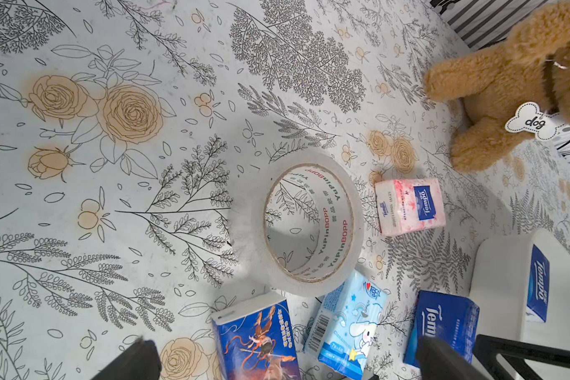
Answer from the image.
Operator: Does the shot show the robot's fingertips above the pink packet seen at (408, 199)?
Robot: No.
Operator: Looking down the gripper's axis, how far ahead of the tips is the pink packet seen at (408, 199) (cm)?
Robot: To be level with the pink packet seen at (408, 199), the gripper must still advance 18.3 cm.
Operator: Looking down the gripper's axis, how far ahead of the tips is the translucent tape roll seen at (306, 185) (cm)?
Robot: To be level with the translucent tape roll seen at (306, 185), the gripper must still advance 16.4 cm.
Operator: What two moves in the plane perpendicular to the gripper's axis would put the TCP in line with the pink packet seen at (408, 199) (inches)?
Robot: Aligning the claw with the pink packet seen at (408, 199) in the gripper's frame takes 4.9 in right and 1.7 in down.
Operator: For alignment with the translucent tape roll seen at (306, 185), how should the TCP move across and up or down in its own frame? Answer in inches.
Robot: Aligning the claw with the translucent tape roll seen at (306, 185) in the end effector's frame takes 0.9 in right and 0.8 in down.
